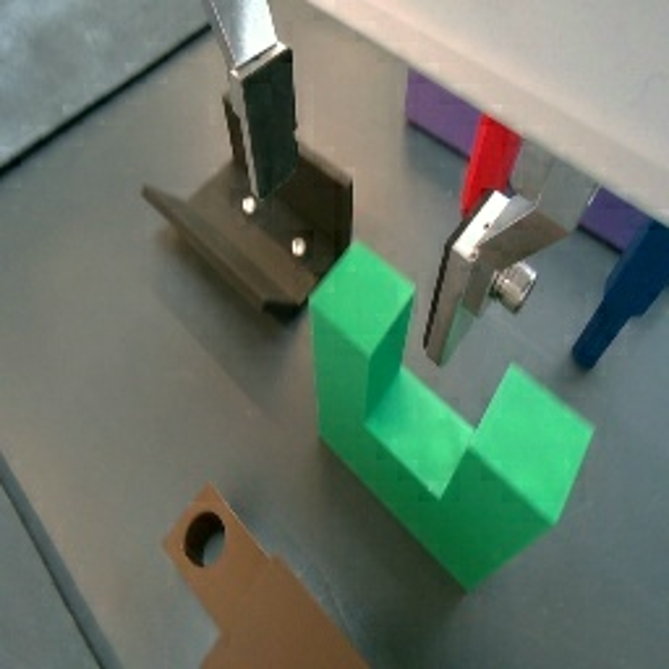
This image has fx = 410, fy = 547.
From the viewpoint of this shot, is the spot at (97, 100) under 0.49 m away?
Yes.
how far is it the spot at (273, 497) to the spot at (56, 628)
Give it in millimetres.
That's roughly 109 mm.
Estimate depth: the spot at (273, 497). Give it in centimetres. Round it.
About 23 cm.
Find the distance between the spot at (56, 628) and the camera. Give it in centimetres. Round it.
I'd estimate 19 cm.
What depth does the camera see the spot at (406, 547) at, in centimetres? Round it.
21 cm.
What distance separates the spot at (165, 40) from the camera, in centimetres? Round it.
I'd estimate 41 cm.
